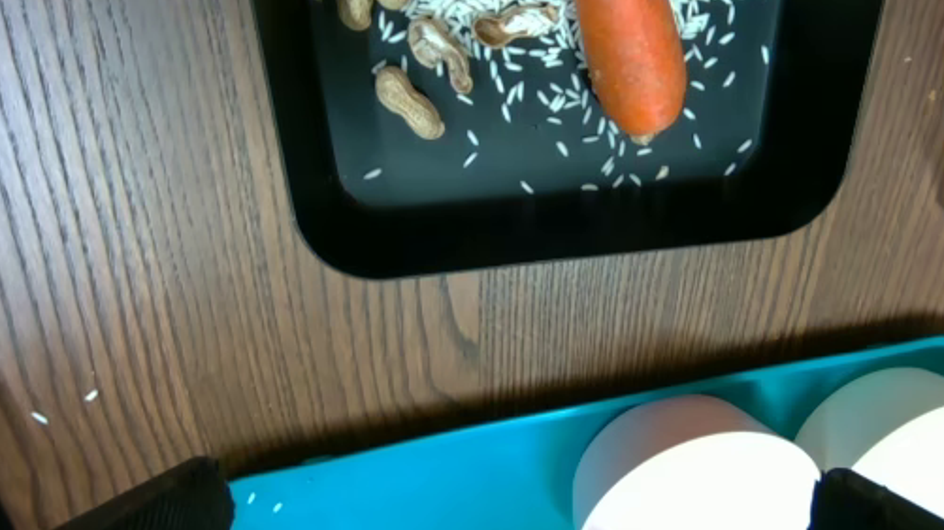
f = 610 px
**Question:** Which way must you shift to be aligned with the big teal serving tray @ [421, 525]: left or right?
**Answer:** Left

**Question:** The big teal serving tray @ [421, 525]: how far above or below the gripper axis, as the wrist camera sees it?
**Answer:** Down: 0.171 m

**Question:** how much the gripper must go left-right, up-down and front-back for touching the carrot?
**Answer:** Right: 0.032 m, up: 0.061 m, forward: 0.130 m

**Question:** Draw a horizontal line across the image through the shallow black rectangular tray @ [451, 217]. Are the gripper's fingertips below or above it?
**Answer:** Below

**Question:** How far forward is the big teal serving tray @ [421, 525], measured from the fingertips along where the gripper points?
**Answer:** 0.145 m

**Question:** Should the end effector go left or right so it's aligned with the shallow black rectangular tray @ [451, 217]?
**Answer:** Left

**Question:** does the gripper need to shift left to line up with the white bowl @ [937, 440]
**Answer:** No

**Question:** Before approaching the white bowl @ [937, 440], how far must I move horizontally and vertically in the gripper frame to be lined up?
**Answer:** Right: 0.192 m, down: 0.119 m

